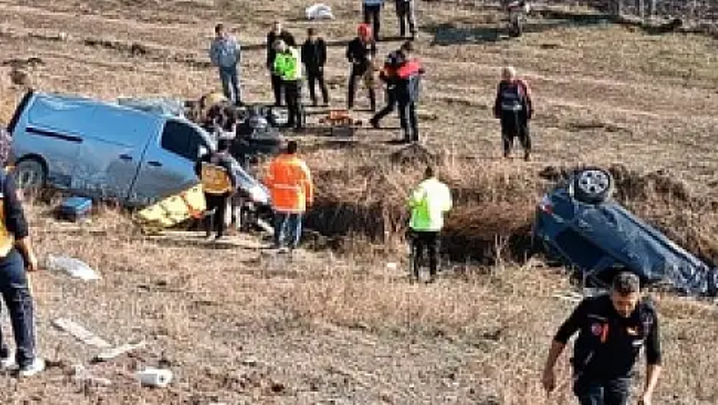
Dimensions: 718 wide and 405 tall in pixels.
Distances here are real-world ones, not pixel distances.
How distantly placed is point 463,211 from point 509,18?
8.52 metres

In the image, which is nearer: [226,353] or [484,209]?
[226,353]

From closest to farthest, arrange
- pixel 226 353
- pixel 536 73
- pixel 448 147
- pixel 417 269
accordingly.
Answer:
1. pixel 226 353
2. pixel 417 269
3. pixel 448 147
4. pixel 536 73

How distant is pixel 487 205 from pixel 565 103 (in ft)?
15.3

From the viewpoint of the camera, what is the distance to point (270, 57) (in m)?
21.3

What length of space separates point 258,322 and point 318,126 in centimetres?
886

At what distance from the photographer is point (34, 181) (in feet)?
59.6

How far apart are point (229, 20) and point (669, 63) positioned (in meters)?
7.13

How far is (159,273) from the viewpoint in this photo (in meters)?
14.7

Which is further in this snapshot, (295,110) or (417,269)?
(295,110)

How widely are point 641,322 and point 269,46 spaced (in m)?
12.7

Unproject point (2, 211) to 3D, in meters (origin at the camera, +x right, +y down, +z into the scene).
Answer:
(-2.01, 0.05, 9.68)

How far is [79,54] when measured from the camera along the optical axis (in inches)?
993

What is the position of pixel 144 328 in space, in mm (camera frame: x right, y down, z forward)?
(-1531, 900, 12279)

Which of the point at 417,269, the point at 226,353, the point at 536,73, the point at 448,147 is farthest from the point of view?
the point at 536,73

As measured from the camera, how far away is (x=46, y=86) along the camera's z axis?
75.6 feet

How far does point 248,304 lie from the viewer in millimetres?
13559

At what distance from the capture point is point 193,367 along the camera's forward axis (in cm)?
1131

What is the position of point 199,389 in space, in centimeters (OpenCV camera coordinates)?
(-100, 117, 1079)

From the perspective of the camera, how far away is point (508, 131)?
1994 cm

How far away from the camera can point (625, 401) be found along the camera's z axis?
9.47 m

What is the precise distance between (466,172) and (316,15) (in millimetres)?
8011
